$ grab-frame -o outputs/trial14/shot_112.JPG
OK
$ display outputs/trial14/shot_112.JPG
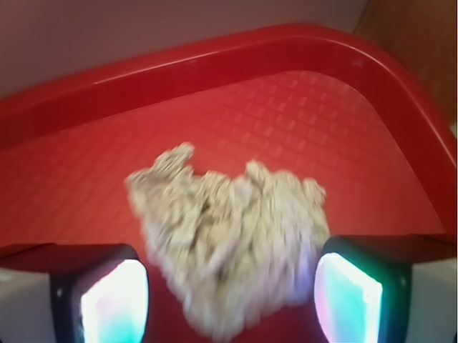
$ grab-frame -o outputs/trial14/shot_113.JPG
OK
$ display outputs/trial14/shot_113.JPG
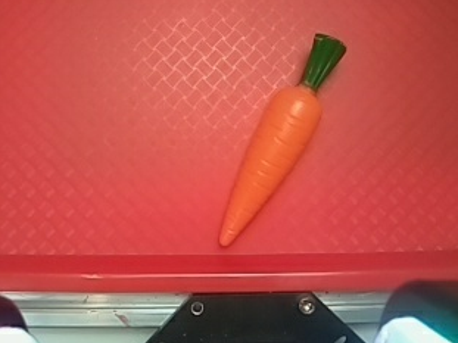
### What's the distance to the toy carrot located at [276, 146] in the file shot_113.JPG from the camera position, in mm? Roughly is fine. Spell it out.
Two hundred seventy-nine millimetres

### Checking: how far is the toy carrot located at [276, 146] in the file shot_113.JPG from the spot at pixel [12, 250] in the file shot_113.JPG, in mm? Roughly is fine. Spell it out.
One hundred sixty-seven millimetres

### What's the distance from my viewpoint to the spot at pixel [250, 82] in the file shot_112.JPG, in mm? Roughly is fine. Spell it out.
One hundred twenty-four millimetres

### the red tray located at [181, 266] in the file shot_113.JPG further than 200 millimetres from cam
Yes

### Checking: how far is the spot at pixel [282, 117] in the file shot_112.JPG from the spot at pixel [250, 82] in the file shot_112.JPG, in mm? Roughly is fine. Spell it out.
Twenty-six millimetres

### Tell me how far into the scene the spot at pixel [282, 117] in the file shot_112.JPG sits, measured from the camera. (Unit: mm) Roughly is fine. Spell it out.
One hundred sixteen millimetres

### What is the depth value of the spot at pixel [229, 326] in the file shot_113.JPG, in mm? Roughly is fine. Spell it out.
Two hundred sixty millimetres

